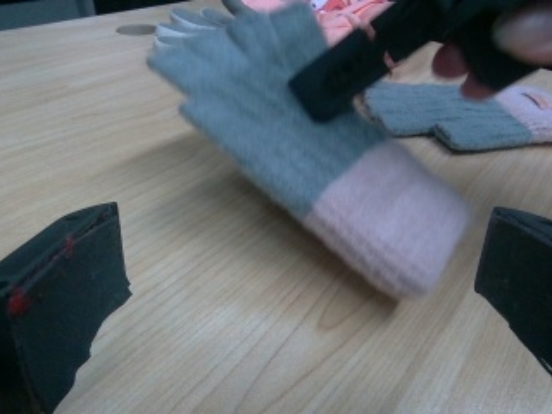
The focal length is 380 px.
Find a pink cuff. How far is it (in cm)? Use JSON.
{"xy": [388, 218], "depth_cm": 15.3}
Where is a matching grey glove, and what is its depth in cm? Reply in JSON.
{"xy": [459, 121], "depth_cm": 26.9}
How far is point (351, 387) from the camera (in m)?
0.127
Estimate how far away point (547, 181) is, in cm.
23.1
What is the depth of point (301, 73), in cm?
16.7
